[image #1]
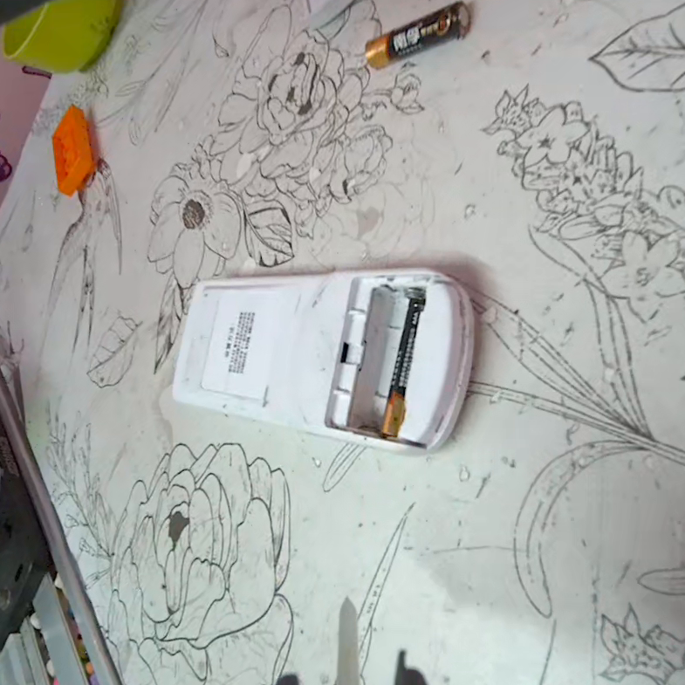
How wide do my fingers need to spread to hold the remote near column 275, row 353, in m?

It measures about 0.05 metres.

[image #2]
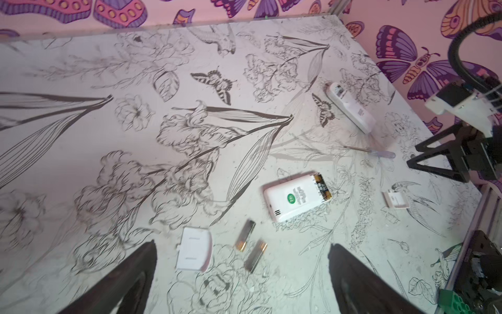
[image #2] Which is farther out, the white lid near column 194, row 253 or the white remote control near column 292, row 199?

The white remote control sits farther back.

